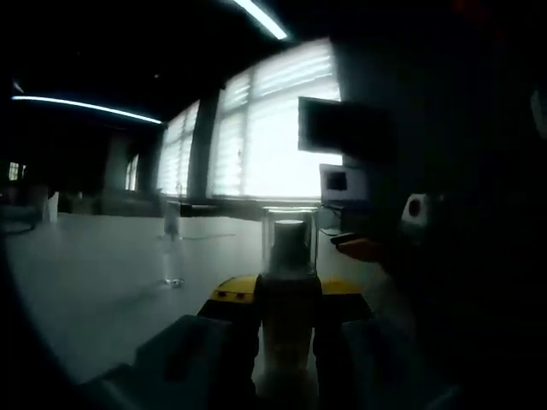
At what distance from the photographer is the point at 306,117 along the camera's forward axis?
1013 mm

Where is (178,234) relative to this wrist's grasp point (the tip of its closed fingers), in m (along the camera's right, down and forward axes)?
(-0.140, 0.003, 0.102)

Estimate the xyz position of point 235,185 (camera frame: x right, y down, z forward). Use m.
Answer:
(-0.492, -0.125, 2.040)

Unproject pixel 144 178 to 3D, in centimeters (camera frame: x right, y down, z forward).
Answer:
(-373.7, -51.5, 401.8)

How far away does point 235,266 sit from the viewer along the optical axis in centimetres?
33.0

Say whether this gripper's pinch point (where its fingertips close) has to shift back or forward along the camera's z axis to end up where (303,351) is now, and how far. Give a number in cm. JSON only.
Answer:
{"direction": "back", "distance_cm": 4.0}

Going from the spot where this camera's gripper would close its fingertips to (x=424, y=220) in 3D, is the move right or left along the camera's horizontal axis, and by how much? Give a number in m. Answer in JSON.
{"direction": "right", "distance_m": 0.206}

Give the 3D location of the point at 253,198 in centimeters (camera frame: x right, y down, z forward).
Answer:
(-25.8, 2.0, 186.2)

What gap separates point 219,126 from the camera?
2.34 metres

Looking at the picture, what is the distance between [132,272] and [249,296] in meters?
0.26

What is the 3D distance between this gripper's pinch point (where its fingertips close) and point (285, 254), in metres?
0.04

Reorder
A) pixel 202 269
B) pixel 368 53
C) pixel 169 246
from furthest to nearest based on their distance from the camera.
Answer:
pixel 368 53 > pixel 202 269 > pixel 169 246

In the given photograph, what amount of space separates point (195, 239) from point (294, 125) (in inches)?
57.96

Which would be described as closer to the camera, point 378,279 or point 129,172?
point 378,279

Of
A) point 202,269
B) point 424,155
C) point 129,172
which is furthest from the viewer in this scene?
point 129,172

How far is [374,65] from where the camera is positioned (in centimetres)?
113.3

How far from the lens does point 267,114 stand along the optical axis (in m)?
1.86

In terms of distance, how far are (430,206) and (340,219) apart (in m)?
1.03

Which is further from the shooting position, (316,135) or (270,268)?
(316,135)

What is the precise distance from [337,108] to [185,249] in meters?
1.11

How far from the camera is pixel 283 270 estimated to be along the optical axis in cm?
9.5

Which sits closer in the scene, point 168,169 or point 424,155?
point 424,155

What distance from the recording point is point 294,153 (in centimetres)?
163.8

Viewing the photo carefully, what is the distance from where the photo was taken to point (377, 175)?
113.1 centimetres

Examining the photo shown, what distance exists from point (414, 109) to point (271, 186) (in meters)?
1.46

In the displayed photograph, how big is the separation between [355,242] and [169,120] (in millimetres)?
4732

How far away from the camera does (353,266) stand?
33.3cm
